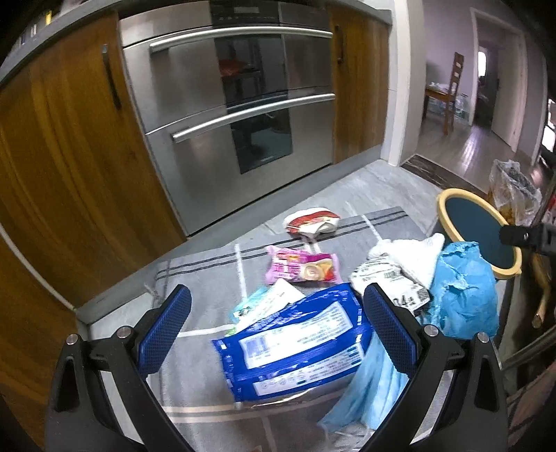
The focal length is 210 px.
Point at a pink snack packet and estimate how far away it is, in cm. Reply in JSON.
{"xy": [302, 268], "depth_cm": 28.9}
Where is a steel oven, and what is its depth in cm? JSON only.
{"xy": [236, 104], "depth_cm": 45.3}
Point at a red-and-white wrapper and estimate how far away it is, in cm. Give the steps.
Pixel: (311, 223)
Edges: (285, 228), (339, 218)
Size in pixels = √((339 − 285)² + (228 − 218)²) = 55 px
True size ≈ 9.6 cm
Distance = focal length × true size / size in pixels = 210 × 9.6 / 55 = 36.7 cm
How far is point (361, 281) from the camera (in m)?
0.20
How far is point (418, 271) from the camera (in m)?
0.23
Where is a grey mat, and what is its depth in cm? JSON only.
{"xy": [209, 278], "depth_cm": 33.1}
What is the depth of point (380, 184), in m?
0.86
